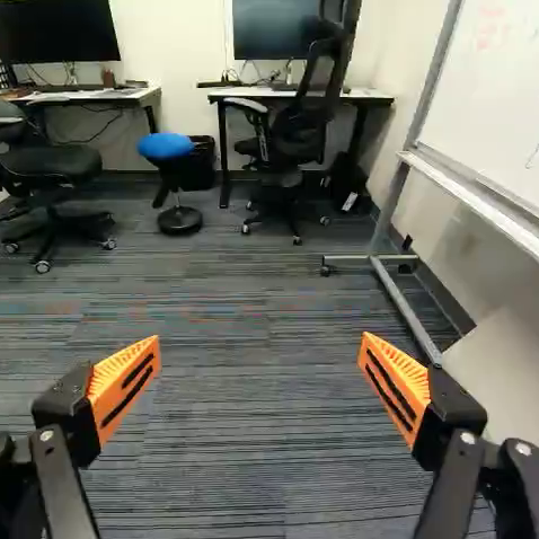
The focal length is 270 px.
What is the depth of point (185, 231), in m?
1.896
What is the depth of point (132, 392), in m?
0.157
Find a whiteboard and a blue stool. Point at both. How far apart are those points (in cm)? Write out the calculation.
Whiteboard: pixel (515, 115), depth ≈ 67.8 cm
Blue stool: pixel (167, 150), depth ≈ 147.5 cm
Offset in the image plane ≈ 119.0 cm
Depth offset = 147.5 - 67.8 = 79.7 cm
Straight-line distance = √(offset in the image plane² + depth offset²) = √(119.0² + 79.7²) = 143.2 cm
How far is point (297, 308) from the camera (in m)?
1.349
